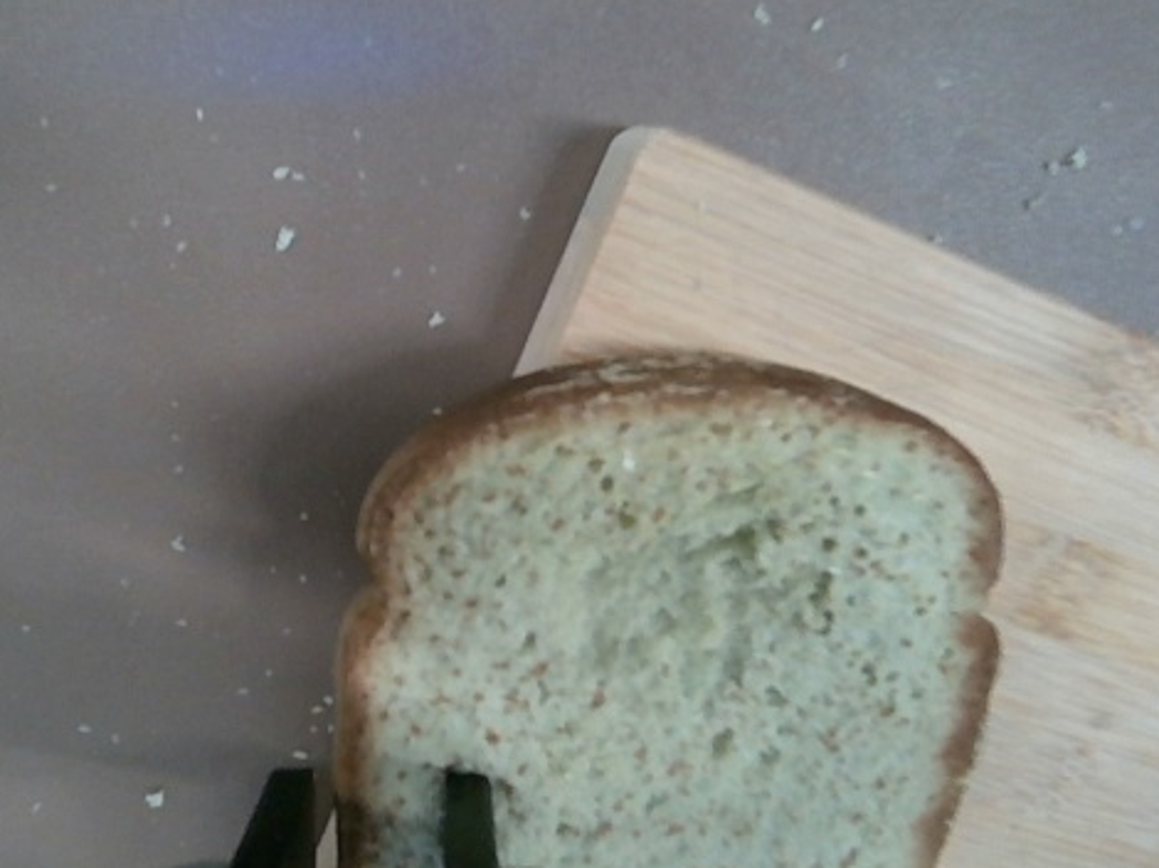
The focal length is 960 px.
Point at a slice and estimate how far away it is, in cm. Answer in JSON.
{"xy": [674, 597], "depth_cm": 14.6}
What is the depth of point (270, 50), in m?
0.143
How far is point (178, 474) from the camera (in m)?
0.164
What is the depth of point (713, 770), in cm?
15.7
